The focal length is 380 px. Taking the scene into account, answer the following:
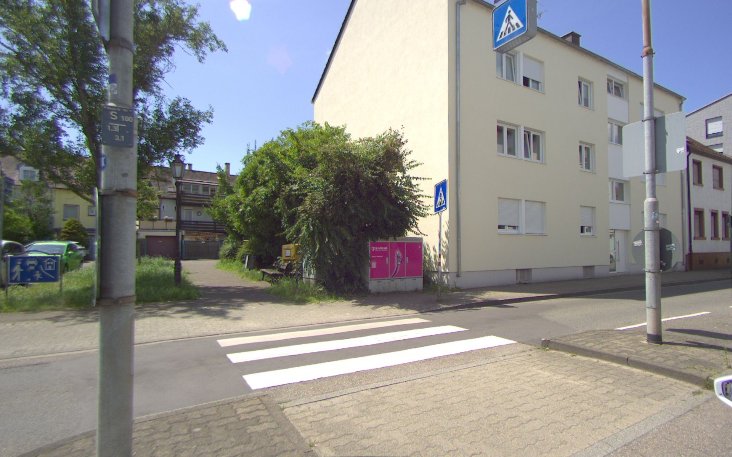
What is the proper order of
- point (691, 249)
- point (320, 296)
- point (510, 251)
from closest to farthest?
point (320, 296) → point (510, 251) → point (691, 249)

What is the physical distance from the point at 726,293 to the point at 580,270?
5798mm

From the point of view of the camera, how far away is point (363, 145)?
10504 mm

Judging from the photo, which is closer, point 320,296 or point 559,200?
point 320,296

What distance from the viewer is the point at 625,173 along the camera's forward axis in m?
5.51

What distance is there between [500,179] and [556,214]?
366cm

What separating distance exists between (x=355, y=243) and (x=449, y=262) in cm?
344

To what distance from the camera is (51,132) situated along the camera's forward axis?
39.5ft

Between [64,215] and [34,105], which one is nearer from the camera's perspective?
[34,105]

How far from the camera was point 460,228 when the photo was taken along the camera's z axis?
12720 millimetres

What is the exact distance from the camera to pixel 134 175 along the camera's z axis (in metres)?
2.09

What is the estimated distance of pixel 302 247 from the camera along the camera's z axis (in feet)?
35.3

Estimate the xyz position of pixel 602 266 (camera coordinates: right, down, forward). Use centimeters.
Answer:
(1090, 156, 1749)

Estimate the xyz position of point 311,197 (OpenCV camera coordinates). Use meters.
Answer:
(-1.54, -0.89, 10.13)

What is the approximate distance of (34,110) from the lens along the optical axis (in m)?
10.4

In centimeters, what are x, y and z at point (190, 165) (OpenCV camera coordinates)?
(-2152, -760, 4532)

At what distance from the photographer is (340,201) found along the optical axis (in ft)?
34.4

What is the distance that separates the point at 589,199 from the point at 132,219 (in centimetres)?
1873

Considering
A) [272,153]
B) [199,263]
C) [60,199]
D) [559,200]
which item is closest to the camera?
[272,153]

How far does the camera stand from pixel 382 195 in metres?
10.5

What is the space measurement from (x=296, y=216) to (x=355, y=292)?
2822mm

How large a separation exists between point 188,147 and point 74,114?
3.65 metres

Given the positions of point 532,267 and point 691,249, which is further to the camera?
point 691,249
